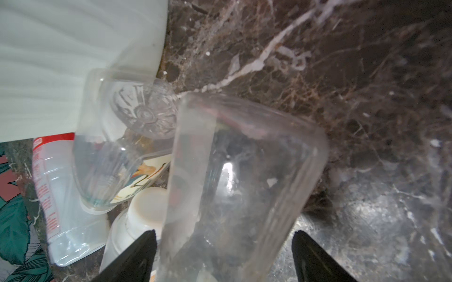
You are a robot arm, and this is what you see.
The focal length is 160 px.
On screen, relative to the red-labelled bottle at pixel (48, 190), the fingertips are lower.
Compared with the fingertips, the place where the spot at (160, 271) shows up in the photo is lower.
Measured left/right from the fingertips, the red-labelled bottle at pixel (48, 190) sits 8 inches left.
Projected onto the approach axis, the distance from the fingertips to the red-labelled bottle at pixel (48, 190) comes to 3 inches.
